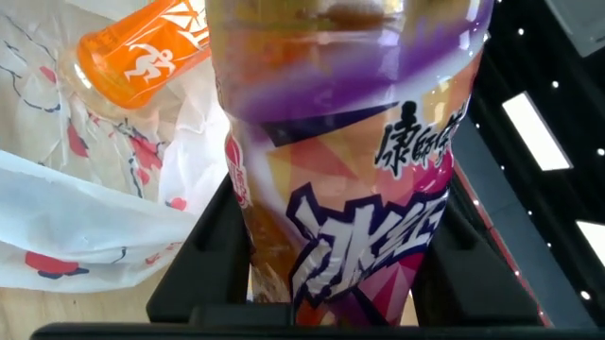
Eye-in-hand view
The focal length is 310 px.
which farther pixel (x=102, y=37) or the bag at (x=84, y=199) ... Pixel (x=102, y=37).
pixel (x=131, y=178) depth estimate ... 256 mm.
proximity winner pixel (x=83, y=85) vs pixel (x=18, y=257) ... Pixel (x=18, y=257).
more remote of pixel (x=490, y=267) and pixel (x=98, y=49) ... Pixel (x=98, y=49).
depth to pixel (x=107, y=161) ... 240 mm.
